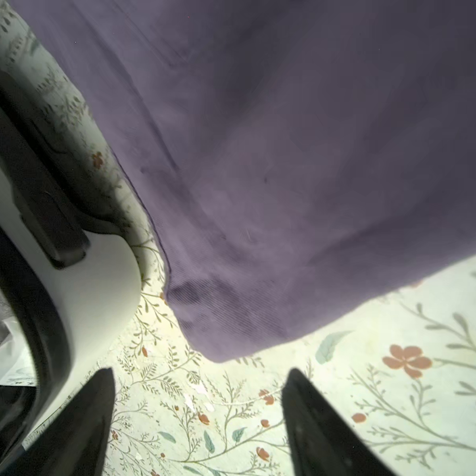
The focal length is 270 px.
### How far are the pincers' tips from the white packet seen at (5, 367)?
27.0 centimeters

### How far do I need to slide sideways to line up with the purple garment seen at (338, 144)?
6.2 centimeters right

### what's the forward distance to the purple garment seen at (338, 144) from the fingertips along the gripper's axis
5.7 centimeters

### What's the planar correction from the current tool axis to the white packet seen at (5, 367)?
19.2 centimeters left, then 14.6 centimeters down

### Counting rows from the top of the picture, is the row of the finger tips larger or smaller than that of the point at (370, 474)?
smaller

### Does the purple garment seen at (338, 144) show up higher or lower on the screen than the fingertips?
higher

